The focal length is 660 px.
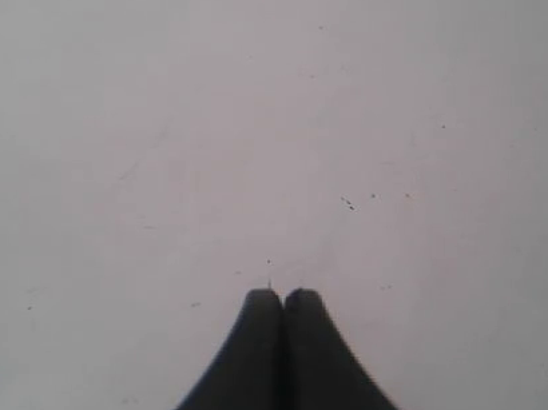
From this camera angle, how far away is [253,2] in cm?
44.1

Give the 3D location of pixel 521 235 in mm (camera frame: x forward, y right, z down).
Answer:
(358, 133, 16)

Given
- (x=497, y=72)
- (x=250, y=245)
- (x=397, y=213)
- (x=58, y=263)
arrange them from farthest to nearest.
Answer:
(x=497, y=72)
(x=397, y=213)
(x=250, y=245)
(x=58, y=263)

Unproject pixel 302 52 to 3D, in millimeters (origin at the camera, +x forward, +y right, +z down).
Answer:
(418, 19, -98)

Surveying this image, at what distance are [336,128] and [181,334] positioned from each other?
0.158m

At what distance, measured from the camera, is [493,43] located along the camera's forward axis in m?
0.465

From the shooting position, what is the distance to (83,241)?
30.1cm

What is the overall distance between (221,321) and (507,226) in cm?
16.9

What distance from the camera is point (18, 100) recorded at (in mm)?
345

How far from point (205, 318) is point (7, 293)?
0.083 meters

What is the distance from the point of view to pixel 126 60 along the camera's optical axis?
1.253 feet

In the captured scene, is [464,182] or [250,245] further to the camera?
[464,182]

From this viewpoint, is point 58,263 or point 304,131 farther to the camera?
point 304,131

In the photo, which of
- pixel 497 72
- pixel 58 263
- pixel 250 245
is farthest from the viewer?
pixel 497 72

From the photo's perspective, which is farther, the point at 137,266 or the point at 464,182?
the point at 464,182

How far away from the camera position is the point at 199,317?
0.289 meters

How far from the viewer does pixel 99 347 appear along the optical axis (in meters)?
0.272

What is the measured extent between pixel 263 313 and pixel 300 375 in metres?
0.019

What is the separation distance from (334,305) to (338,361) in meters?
0.217

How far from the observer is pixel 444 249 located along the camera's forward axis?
1.118 ft

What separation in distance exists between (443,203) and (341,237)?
6.7 cm

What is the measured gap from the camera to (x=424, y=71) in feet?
1.412

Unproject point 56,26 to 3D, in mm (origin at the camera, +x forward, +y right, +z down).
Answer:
(388, -130, -107)
